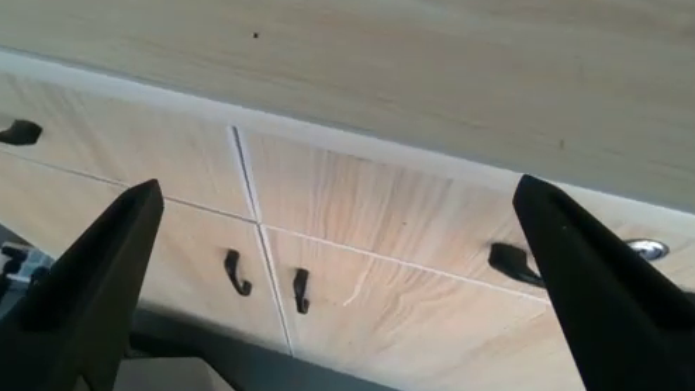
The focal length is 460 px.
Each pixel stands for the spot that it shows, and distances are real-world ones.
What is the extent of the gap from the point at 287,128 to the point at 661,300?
0.184 meters

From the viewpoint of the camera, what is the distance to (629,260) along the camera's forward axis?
95 millimetres

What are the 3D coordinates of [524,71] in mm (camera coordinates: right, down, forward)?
(98, -69, 267)

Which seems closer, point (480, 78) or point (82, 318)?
point (82, 318)

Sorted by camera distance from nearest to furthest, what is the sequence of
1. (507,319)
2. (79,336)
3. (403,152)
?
(79,336), (403,152), (507,319)

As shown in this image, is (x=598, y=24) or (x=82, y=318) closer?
(x=82, y=318)

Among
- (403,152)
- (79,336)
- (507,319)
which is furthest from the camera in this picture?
(507,319)

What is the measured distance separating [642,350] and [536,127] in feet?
0.613

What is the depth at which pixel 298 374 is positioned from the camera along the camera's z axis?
101.6 centimetres

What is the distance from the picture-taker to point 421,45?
0.880 ft

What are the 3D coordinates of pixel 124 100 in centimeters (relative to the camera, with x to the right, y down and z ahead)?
(-12.3, -5.2, 24.4)

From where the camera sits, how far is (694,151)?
0.831 ft

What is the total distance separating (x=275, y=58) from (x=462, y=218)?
14.3cm

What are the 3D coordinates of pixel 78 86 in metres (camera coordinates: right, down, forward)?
(-0.150, -0.061, 0.244)

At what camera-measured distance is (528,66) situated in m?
0.269

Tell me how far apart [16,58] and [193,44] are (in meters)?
0.100

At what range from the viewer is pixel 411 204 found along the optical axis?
0.277 m

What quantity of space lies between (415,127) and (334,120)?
1.67 inches

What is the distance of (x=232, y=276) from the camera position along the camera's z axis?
1.598 ft

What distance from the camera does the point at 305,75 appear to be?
0.829 ft

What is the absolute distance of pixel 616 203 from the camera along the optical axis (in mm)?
238

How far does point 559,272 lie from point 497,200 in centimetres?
15.0
